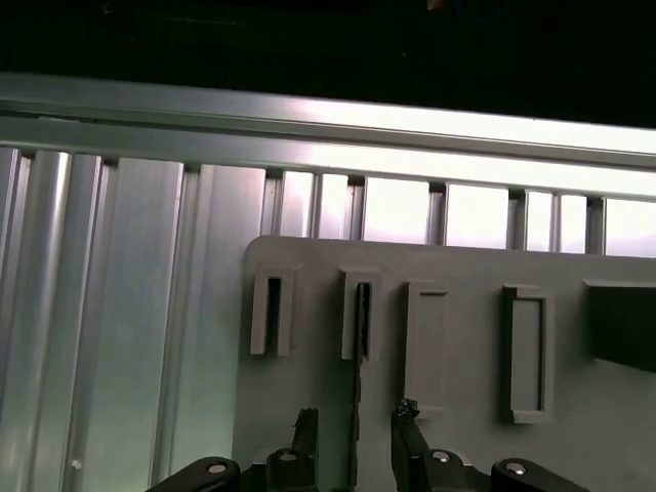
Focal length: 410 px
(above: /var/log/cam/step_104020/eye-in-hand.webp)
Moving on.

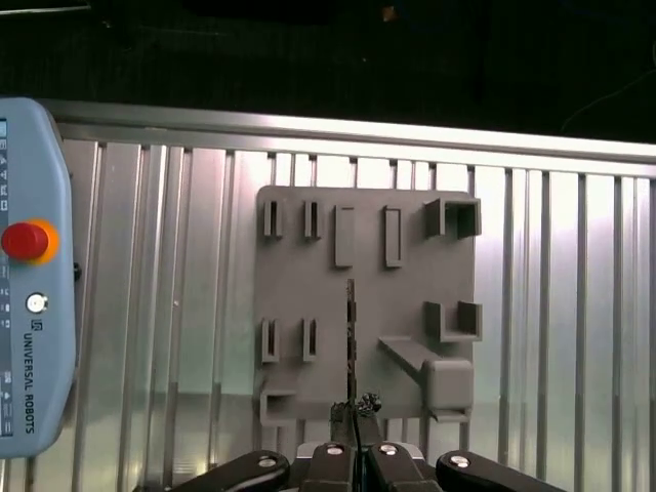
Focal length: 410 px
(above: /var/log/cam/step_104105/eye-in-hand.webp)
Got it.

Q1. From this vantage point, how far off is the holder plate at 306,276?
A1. 15.0 inches or so.

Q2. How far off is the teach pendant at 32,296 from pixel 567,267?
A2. About 19.2 inches, straight-line.

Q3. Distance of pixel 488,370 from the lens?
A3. Pixel 488,370 sits about 15.6 inches away.

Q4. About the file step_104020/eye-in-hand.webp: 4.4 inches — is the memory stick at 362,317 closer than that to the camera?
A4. no

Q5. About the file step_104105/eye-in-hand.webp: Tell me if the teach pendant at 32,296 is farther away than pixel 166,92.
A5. no

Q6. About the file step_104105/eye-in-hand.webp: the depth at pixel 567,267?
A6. Roughly 16.0 inches.

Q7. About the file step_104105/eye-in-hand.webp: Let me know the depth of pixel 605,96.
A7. Roughly 51.2 inches.

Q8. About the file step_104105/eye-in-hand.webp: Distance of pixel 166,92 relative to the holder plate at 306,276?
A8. Best guess: 40.5 inches.

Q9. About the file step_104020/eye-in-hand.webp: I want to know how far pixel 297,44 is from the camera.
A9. The depth is 36.1 inches.

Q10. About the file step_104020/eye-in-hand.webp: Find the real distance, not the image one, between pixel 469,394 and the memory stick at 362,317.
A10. Straight line: 2.6 inches.

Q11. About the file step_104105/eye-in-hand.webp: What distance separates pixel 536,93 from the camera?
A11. Maybe 50.2 inches.

